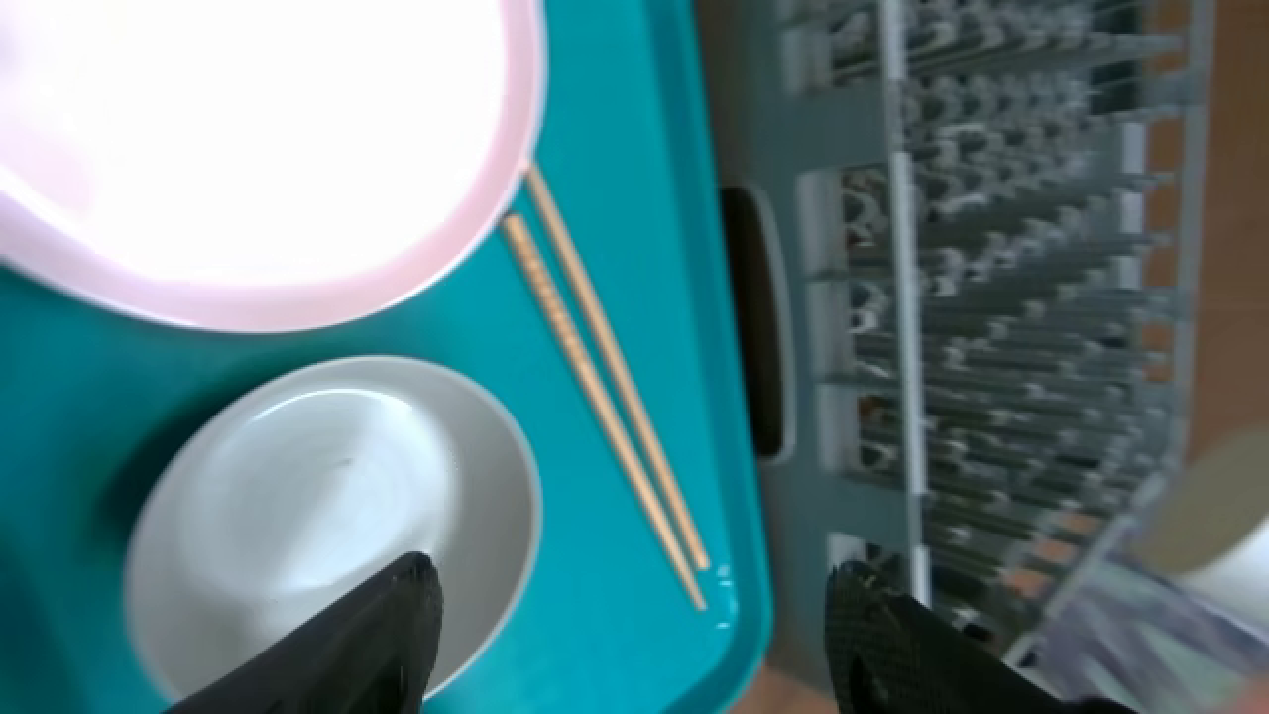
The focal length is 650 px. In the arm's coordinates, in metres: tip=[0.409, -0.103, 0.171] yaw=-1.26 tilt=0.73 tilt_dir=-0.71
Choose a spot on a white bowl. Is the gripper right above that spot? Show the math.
White bowl: at (363, 465)
Where the gripper would land: (346, 416)
Gap right in the picture ≈ 0.007 m
Gap up in the picture ≈ -0.019 m
Picture right, in the arm's axes = (cos(yaw), sin(yaw)) = (cos(-1.26), sin(-1.26)) = (0.306, -0.952)
Picture up, in the arm's axes = (-sin(yaw), cos(yaw)) = (0.952, 0.306)
Move = gap right × picture right + gap up × picture up = 0.007 × (0.306, -0.952) + (-0.019) × (0.952, 0.306) = (-0.016, -0.012) m
New position = tip + move = (0.409, -0.103) + (-0.016, -0.012) = (0.393, -0.115) m
Length of the move = √((-0.016)² + (-0.012)²) = 0.02000 m
Lined up (within 0.02 m)? 0.02000 ≥ 0.02, so no
